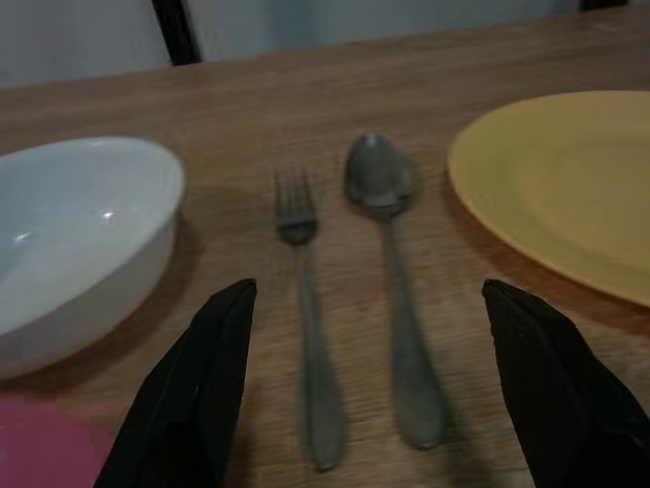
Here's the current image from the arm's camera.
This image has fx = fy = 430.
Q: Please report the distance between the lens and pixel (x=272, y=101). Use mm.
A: 366 mm
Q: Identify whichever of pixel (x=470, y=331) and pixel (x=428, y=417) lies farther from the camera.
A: pixel (x=470, y=331)
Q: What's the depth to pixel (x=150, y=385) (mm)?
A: 70 mm
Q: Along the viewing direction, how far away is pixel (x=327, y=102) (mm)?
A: 355 mm
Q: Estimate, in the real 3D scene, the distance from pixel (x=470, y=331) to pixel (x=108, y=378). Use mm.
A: 142 mm
